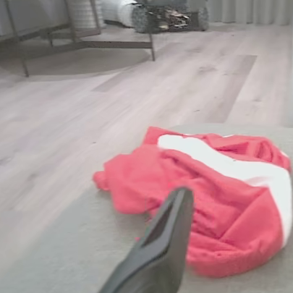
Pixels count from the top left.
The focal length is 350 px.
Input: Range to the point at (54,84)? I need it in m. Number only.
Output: 2.102
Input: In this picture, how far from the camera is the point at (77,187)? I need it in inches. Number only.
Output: 45.4
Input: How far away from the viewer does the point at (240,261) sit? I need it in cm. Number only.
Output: 25.3
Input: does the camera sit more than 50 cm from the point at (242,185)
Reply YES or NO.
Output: NO
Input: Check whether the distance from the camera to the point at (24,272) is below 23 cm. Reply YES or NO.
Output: NO
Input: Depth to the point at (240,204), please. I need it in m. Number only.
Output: 0.292
